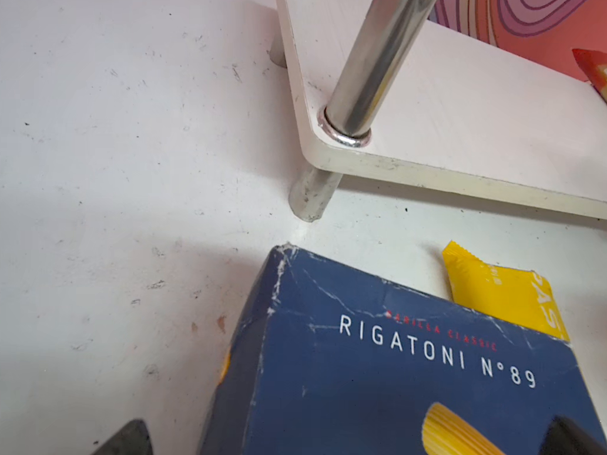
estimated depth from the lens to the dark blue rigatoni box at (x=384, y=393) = 12.8 centimeters
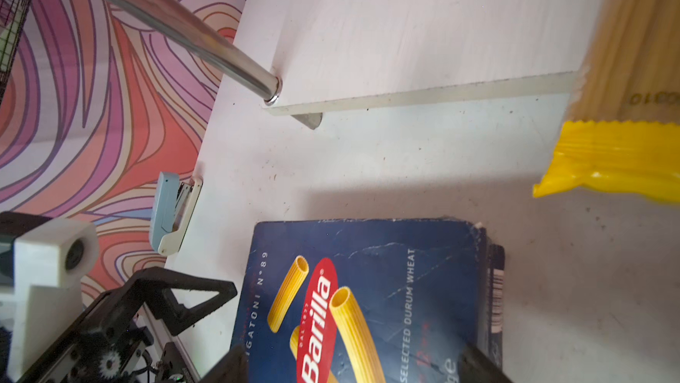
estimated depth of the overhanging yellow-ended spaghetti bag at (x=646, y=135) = 7.8 centimeters
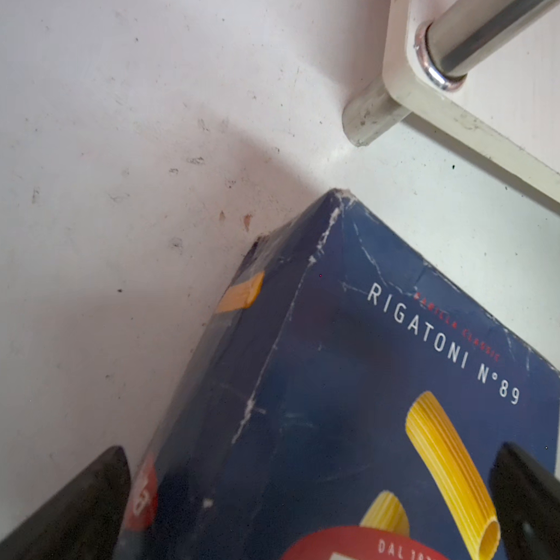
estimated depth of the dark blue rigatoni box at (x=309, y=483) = 10.1 centimeters
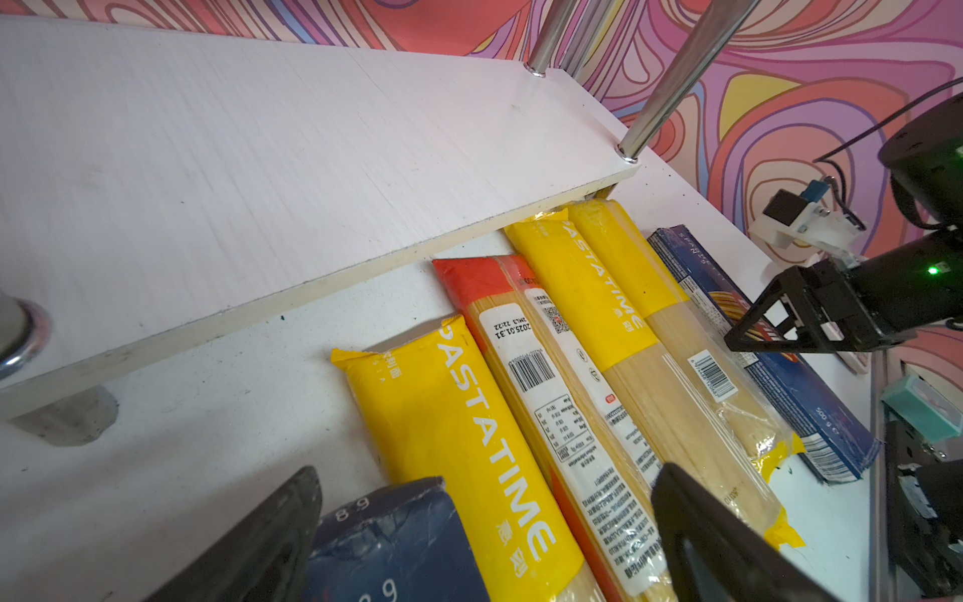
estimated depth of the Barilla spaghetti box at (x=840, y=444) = 28.6 centimeters
